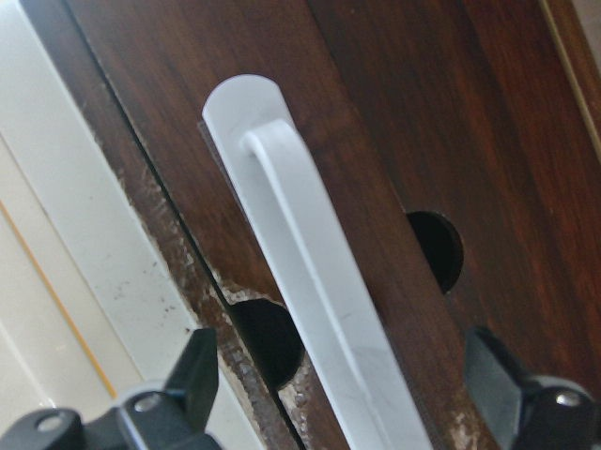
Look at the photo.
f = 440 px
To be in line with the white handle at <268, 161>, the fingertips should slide 0.023 m left.
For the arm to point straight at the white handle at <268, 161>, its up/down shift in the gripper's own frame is 0.061 m up.
